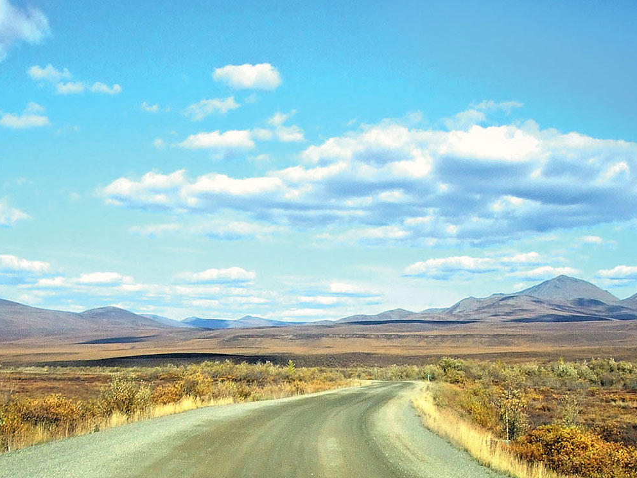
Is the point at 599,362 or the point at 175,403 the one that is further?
the point at 599,362

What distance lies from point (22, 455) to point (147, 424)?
5094 mm

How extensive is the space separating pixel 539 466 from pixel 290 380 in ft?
101

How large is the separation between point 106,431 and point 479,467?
27.0 ft

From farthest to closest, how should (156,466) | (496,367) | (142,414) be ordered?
1. (496,367)
2. (142,414)
3. (156,466)

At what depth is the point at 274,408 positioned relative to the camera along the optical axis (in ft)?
72.1

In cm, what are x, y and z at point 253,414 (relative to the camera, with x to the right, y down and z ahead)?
(-183, 495, 1954)

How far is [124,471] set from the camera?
9.67 meters

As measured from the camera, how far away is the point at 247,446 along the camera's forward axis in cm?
1268

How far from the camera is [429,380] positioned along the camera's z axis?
54.6 m

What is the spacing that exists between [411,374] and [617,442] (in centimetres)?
4449

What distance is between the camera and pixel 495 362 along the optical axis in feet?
225

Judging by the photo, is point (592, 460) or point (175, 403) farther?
point (175, 403)

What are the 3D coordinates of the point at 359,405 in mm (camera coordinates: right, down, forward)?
(1462, 6022, 24977)

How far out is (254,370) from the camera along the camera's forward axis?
56.3m

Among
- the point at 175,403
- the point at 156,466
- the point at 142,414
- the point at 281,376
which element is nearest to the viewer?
the point at 156,466

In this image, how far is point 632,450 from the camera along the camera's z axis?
15226 mm

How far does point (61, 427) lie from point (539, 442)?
10.2 m

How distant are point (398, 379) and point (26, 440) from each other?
1927 inches

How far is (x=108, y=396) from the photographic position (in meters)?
19.8

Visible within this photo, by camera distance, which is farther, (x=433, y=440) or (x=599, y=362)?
(x=599, y=362)

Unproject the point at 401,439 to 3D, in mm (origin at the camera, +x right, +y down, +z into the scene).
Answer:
(1776, 4345, 14990)

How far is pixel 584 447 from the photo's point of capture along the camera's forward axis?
13.4 metres
